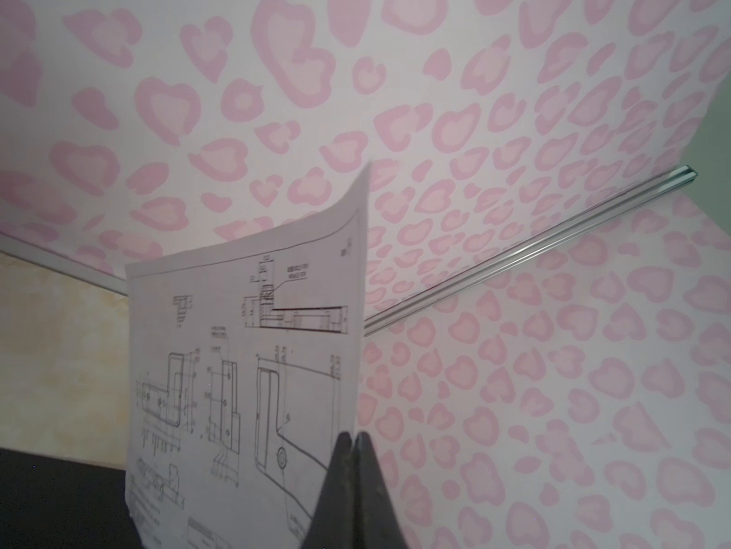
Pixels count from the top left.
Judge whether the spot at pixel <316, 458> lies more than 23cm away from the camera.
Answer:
No.
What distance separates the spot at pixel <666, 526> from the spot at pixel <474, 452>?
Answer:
30.1cm.
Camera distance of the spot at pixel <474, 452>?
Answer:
66.6cm.
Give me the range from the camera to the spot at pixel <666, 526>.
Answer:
53.2cm.
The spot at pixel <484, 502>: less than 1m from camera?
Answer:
Yes.
